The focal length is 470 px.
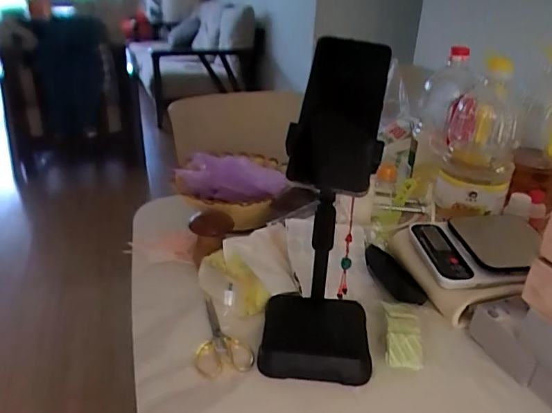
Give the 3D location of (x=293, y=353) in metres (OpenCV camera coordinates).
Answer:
(0.019, 0.158, 0.504)

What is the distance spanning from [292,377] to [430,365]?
0.148 m

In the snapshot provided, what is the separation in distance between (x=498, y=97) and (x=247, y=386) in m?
0.536

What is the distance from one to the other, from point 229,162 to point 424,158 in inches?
13.43

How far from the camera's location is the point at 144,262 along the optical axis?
2.345 ft

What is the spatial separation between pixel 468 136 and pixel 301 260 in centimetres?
33.6

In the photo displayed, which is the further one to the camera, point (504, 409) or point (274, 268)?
point (274, 268)

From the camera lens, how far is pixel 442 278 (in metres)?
0.584

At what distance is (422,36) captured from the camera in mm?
1467

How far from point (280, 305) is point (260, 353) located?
0.081 metres

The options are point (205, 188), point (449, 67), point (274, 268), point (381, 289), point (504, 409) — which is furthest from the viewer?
point (205, 188)

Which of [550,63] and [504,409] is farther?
[550,63]

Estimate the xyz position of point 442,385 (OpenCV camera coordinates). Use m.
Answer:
(0.169, 0.182, 0.477)

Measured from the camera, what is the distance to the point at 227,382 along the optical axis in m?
0.501

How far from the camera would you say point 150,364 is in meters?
0.524

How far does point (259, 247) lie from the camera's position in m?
0.601

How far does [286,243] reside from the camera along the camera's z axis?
2.074 feet

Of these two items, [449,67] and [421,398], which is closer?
[421,398]

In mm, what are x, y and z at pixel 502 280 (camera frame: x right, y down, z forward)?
(285, 94, 590)

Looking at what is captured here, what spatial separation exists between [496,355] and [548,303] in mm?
116

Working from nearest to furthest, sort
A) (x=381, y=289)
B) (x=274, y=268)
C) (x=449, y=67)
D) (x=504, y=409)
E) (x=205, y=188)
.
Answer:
(x=504, y=409), (x=274, y=268), (x=381, y=289), (x=449, y=67), (x=205, y=188)

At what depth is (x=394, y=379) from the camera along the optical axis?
0.494m

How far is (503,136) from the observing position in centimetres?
68.1
